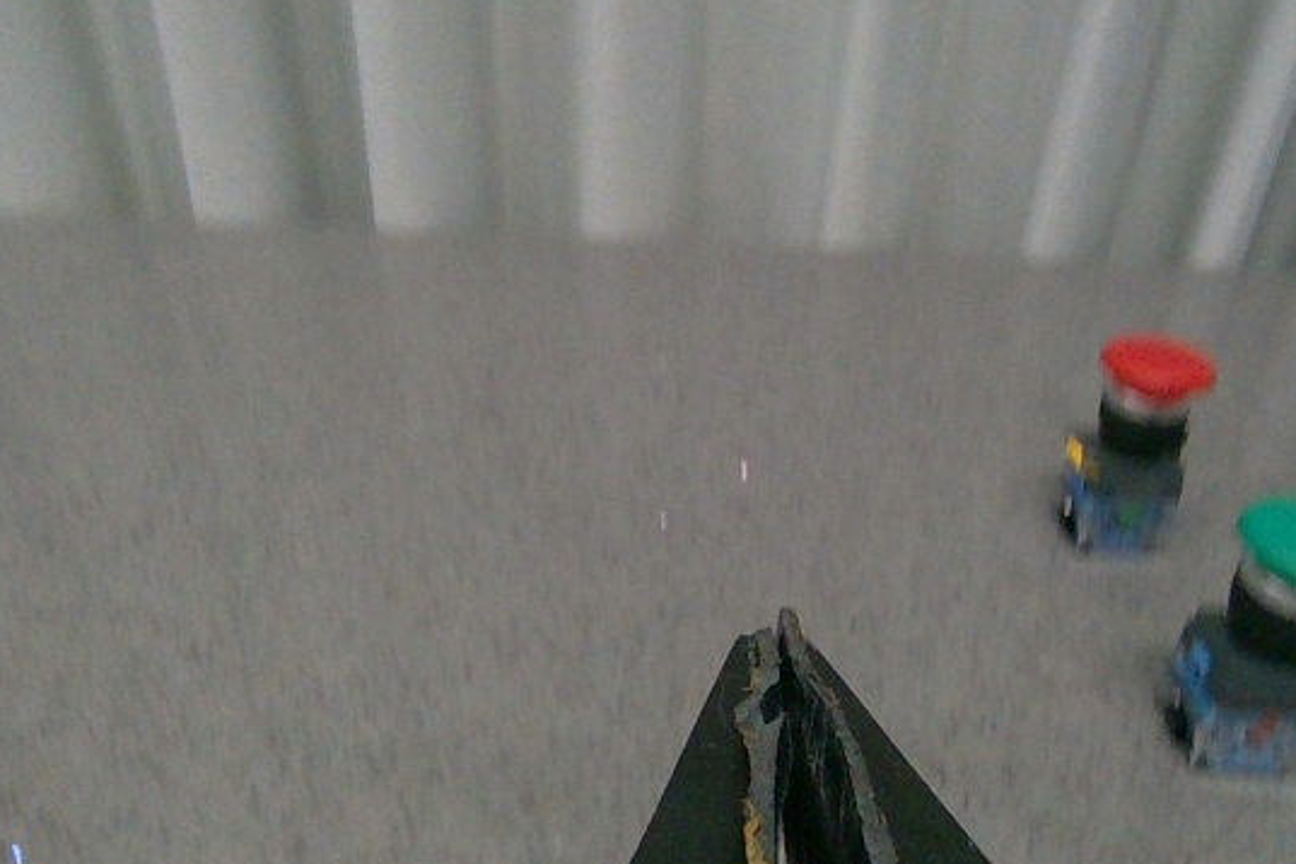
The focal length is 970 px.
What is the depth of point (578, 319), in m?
0.545
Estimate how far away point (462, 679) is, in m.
0.298
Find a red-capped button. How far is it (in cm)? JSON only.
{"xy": [1154, 365], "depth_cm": 33.0}
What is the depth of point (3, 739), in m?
0.272
